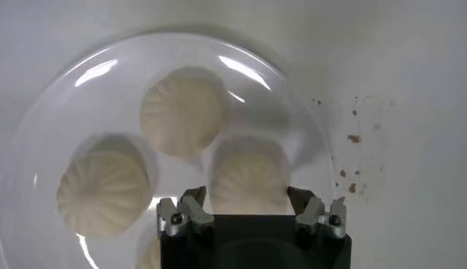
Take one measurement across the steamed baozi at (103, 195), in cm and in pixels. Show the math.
True size ≈ 7.6 cm
Edges: (72, 164), (131, 223)
Size in the image = √((131 − 72)² + (223 − 164)²) = 83 px
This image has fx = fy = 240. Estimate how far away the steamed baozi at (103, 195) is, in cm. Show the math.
Depth = focal length × true size / size in the image = 240 × 7.6 / 83 = 22.0 cm
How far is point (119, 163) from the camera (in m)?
0.225
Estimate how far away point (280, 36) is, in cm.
26.5
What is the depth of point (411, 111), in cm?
27.8
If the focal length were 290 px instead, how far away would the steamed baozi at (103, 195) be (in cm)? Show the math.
Depth = focal length × true size / size in the image = 290 × 7.6 / 83 = 26.6 cm
